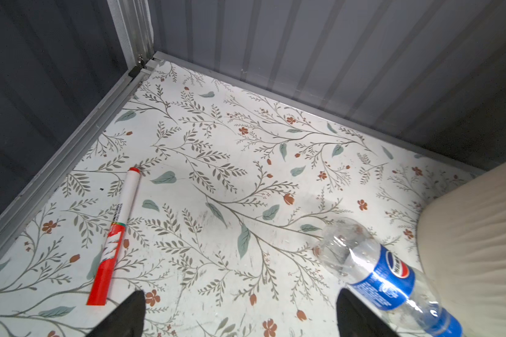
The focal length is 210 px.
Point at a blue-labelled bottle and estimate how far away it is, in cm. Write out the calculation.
Location: (398, 288)
Edge pixels: (375, 305), (407, 265)
Apparent size = sqrt((407 - 375)^2 + (305 - 265)^2) = 51 px
Actual size ≈ 5.3 cm
Distance from the camera = focal length * actual size / apparent size = 210 * 5.3 / 51 = 21.8 cm
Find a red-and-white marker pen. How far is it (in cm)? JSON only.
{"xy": [97, 297], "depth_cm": 19.8}
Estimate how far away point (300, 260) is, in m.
0.26
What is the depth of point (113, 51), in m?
0.37
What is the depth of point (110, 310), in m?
0.20
